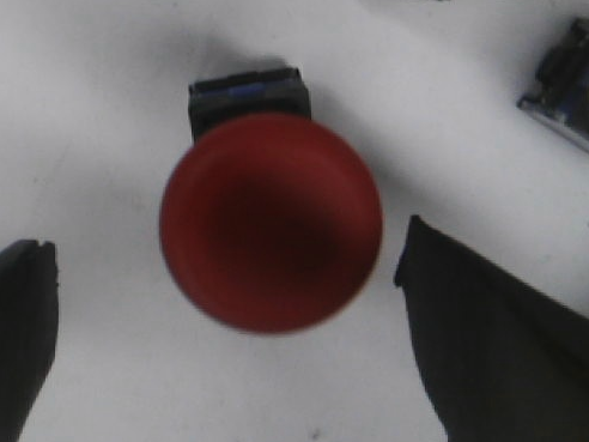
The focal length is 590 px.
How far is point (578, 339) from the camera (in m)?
0.076
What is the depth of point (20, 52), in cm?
16.8
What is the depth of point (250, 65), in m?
0.170
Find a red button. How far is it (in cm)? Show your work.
Pixel: (271, 212)
Edges: (161, 223), (381, 223)
Size in the image = 381 - 161 = 220 px
Real size ~ 3.8 cm
Depth = focal length * real size / size in the image = 590 * 3.8 / 220 = 10.2 cm
